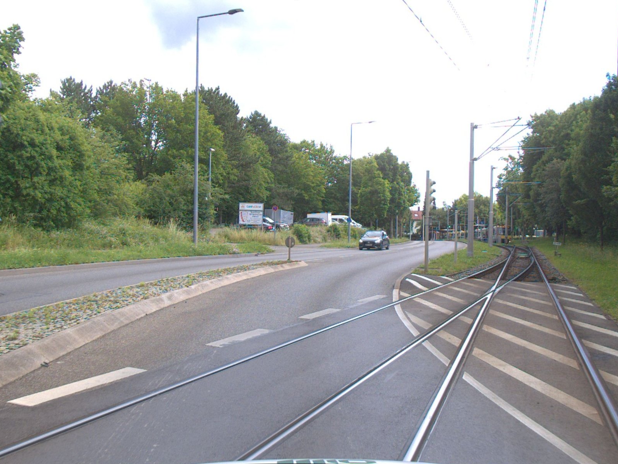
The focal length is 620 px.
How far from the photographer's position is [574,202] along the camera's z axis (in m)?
50.6

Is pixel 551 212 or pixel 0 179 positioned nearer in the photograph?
pixel 0 179

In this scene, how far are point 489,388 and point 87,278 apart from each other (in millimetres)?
12507

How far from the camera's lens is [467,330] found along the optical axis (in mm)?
9923

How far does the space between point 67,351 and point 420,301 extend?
8.36 metres

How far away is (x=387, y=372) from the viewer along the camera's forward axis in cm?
684

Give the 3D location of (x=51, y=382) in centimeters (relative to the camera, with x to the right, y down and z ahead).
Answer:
(-237, 132, 570)

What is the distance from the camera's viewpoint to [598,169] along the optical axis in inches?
1545

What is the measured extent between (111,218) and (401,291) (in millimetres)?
20199

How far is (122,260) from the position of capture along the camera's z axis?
69.0 ft

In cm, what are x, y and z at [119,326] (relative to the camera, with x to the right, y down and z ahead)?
(-266, 127, 873)

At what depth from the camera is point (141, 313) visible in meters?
9.79

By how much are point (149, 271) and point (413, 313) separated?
10315mm

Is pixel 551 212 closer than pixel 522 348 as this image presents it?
No

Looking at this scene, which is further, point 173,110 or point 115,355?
point 173,110

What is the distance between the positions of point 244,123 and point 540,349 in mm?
69691

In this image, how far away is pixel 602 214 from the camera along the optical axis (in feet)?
166

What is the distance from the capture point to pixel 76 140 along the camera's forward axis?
2760cm

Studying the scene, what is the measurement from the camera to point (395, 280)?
19486 millimetres

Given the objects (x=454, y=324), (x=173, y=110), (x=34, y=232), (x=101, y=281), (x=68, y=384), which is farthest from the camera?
(x=173, y=110)

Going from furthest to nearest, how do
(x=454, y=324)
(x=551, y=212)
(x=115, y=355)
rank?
(x=551, y=212) > (x=454, y=324) > (x=115, y=355)

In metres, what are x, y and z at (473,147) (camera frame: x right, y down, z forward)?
(9.10, -4.43, 34.68)

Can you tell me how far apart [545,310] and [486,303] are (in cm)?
130
